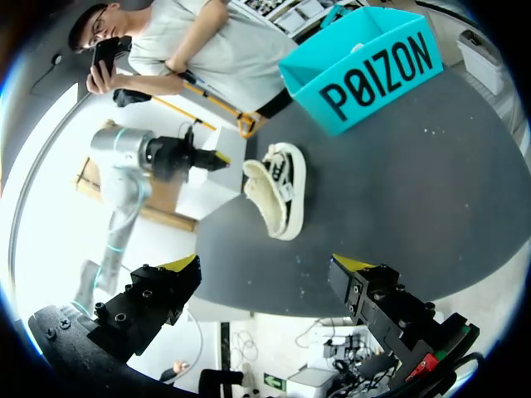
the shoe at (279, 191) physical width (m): 0.14
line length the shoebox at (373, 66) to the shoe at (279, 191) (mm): 338
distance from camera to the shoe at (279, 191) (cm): 37
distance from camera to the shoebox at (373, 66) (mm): 221
